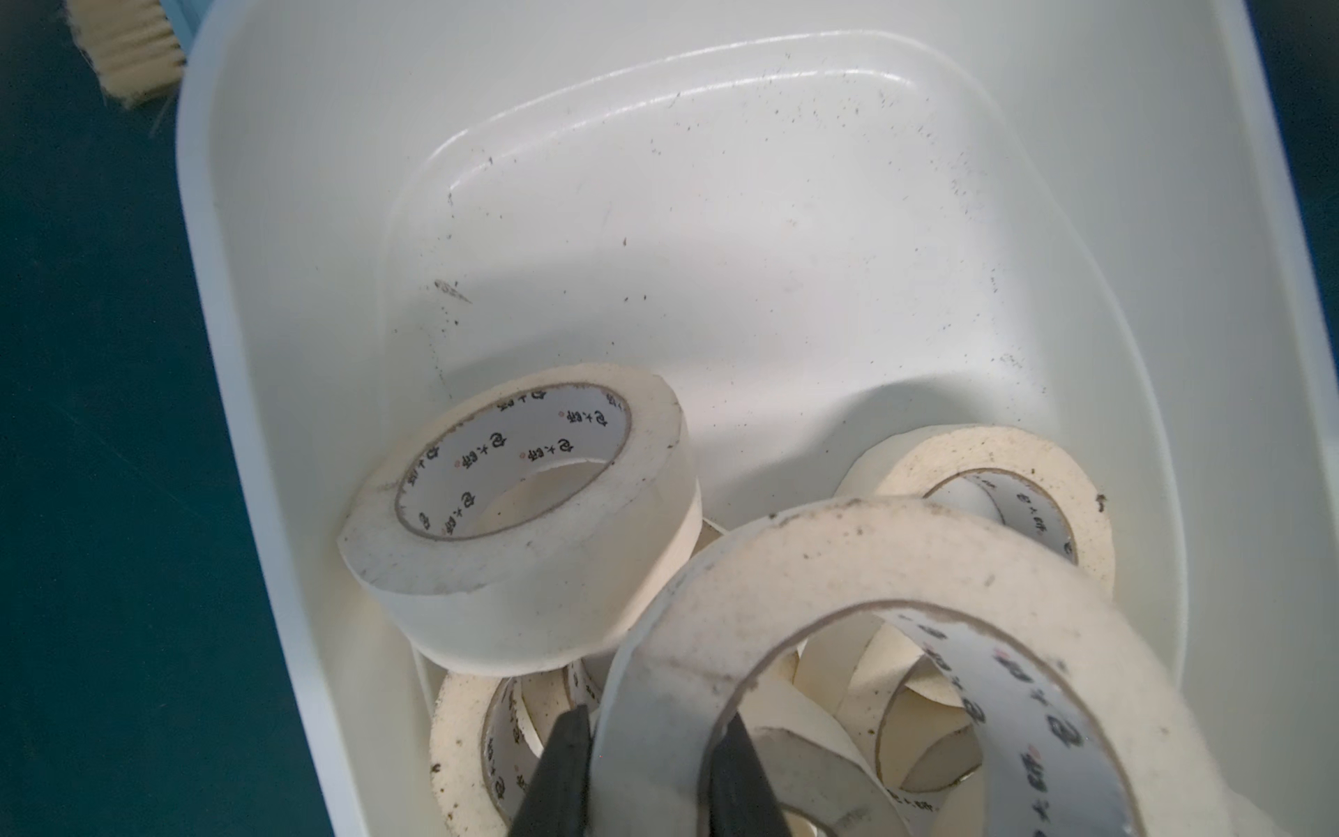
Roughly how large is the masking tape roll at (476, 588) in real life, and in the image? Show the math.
Actual size: about 9.9 cm
Opposite edges: (367, 588), (693, 463)
Apparent size = sqrt((693 - 367)^2 + (588 - 463)^2) = 349 px
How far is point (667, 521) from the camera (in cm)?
14.2
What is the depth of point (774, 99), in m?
0.219
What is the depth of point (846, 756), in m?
0.135
